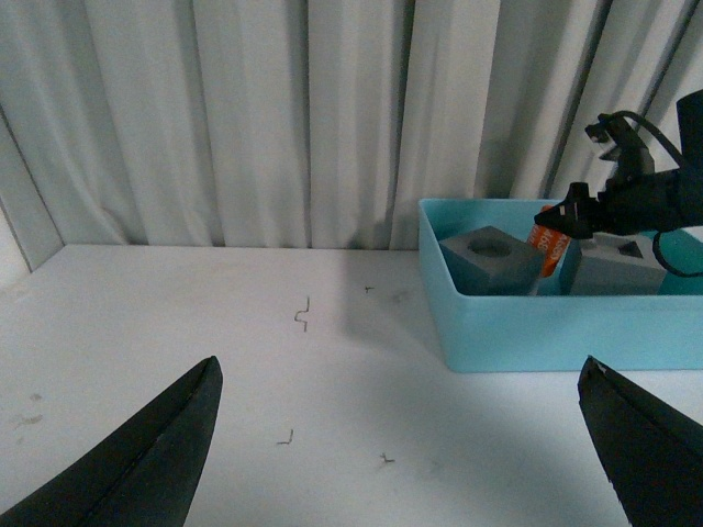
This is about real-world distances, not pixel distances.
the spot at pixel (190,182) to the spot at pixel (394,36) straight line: 33.2 cm
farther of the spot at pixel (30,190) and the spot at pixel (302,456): The spot at pixel (30,190)
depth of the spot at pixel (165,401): 8.1 cm
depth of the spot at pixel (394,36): 51.1 cm
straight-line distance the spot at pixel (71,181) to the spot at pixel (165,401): 64.6 cm
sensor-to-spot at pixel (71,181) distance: 60.2 cm
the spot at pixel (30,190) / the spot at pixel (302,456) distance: 53.7 cm
